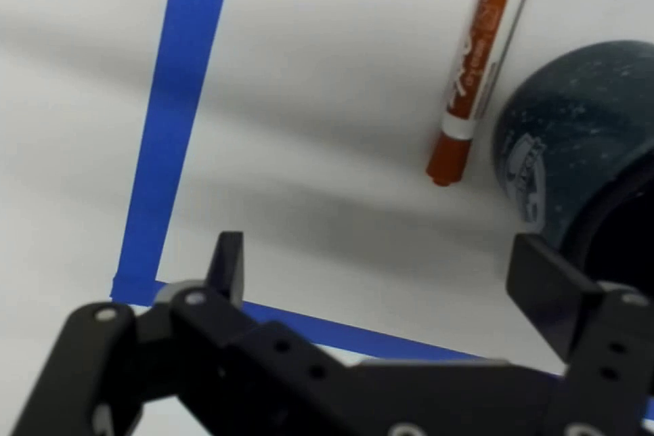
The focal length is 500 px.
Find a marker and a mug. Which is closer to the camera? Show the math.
Marker: pixel (480, 63), depth ≈ 22.2 cm
Mug: pixel (602, 112), depth ≈ 18.1 cm
Depths: 18.1 < 22.2
Answer: mug
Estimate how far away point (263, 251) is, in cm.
29.2
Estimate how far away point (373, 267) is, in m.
0.299
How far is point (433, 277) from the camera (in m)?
0.302
